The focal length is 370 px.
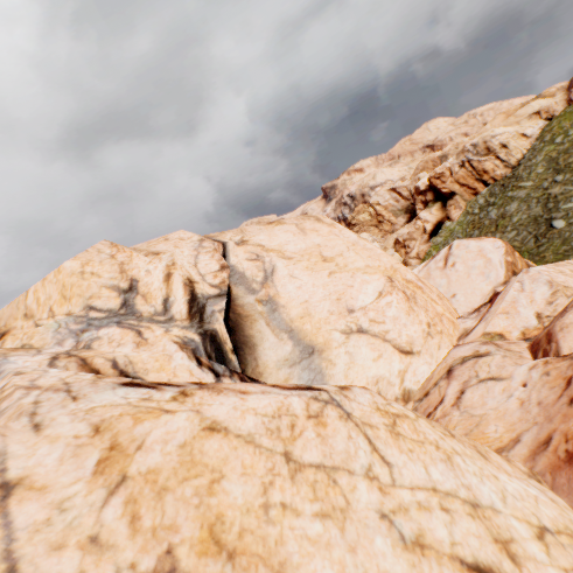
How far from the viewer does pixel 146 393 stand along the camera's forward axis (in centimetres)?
528

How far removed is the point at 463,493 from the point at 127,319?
731 cm

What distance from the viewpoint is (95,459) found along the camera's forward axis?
376cm

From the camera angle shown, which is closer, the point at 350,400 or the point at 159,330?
the point at 350,400

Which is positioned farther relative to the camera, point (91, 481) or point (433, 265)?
point (433, 265)

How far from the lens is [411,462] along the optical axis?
17.7 feet

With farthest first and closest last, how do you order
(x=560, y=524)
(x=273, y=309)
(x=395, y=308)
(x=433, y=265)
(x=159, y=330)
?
1. (x=433, y=265)
2. (x=395, y=308)
3. (x=273, y=309)
4. (x=159, y=330)
5. (x=560, y=524)

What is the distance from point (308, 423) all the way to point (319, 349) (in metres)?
5.85

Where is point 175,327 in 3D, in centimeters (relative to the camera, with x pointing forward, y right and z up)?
(874, -265, -97)

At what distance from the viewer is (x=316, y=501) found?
4.30m

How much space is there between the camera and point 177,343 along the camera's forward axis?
8.18m

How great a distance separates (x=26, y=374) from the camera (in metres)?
5.51

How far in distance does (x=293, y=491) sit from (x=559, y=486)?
462cm

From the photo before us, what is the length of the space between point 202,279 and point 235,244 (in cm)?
342

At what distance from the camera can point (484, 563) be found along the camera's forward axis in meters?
4.42

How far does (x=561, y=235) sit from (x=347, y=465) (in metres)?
35.1

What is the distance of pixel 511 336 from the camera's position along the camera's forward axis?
11.3 metres

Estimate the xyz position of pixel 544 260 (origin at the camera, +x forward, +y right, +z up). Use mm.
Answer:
(31348, 20786, 2090)

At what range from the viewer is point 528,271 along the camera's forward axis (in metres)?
12.5

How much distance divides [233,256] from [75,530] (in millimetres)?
10813

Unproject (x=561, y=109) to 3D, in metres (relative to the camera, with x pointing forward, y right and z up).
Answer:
(44.81, 31.85, 20.63)

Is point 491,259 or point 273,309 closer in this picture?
point 273,309

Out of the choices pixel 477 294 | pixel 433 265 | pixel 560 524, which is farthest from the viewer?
pixel 433 265
